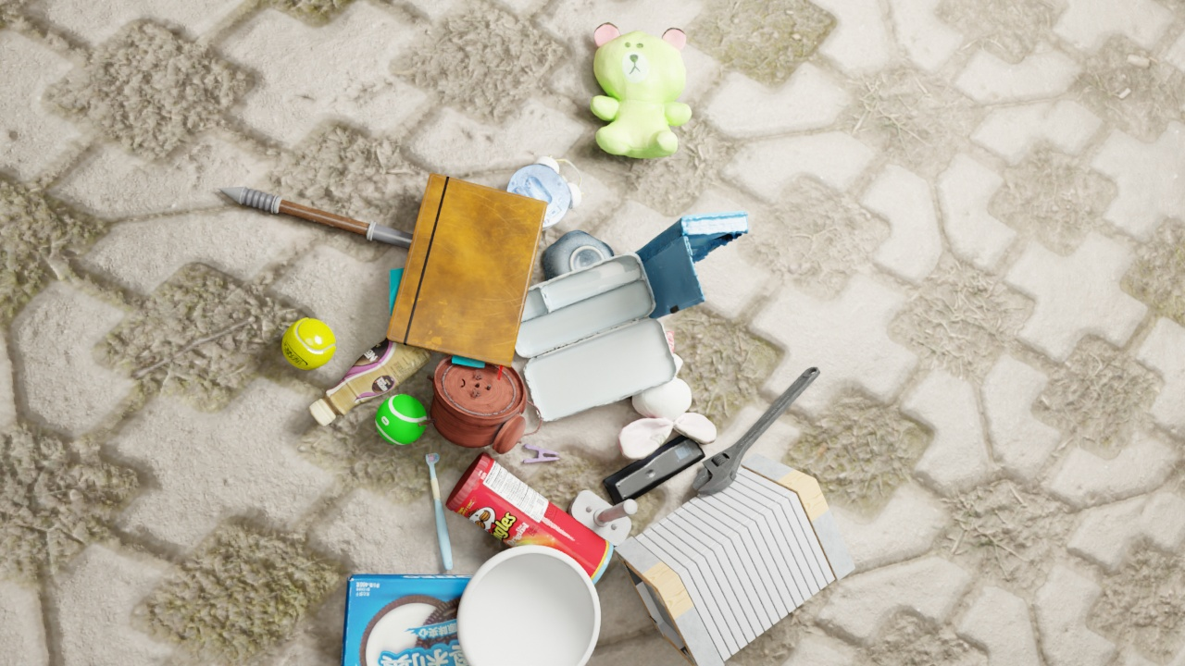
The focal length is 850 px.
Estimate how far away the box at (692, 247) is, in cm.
112.8
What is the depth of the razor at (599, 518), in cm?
112.6
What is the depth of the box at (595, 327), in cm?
114.9
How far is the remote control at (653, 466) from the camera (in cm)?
119.4
